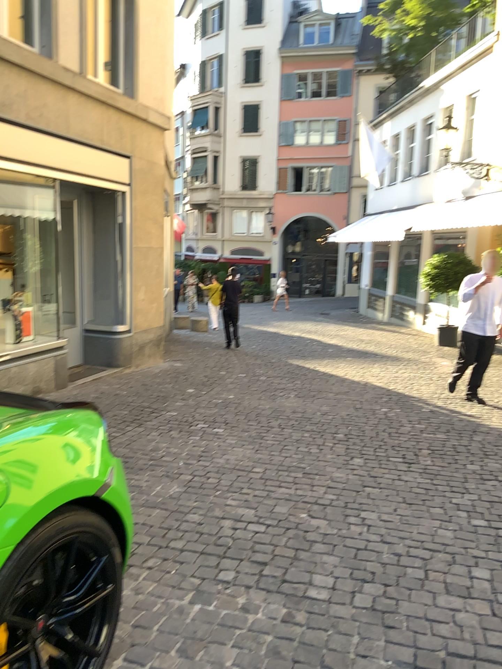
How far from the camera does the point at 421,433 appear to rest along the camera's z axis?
4855 mm

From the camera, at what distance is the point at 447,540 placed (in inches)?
119

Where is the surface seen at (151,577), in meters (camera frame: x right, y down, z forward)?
(-0.46, 1.16, 2.59)

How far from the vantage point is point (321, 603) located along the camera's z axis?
7.93 feet

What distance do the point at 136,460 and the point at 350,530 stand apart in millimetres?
1675

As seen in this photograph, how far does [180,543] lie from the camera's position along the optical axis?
293 cm

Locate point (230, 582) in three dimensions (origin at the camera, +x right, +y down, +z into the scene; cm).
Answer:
(-9, 117, 256)

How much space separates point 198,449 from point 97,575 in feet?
7.97

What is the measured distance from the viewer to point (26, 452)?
1.56 m

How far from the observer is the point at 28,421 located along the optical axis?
5.97 ft

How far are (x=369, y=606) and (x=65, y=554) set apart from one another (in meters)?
1.38

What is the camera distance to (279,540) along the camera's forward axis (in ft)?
9.82

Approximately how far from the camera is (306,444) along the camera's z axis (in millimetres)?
4555

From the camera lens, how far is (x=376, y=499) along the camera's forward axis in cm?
365

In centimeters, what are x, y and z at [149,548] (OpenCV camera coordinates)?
(-52, 113, 285)
